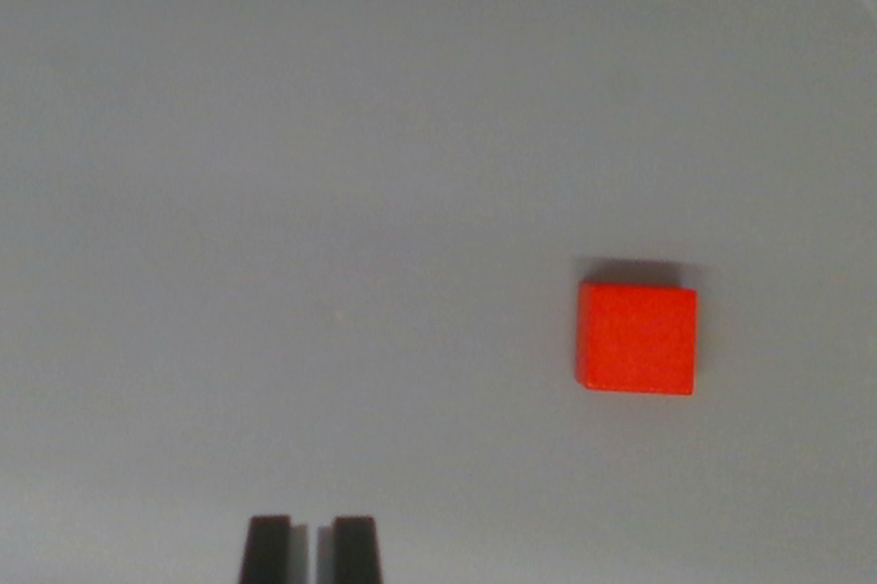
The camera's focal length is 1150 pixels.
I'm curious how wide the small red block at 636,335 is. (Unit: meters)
About 0.048 meters across.
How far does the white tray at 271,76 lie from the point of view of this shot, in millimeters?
The depth is 505 millimeters.
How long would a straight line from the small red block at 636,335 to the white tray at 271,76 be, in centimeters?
Straight line: 18.9 centimeters.
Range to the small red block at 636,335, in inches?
It's roughly 18.9 inches from the lens.
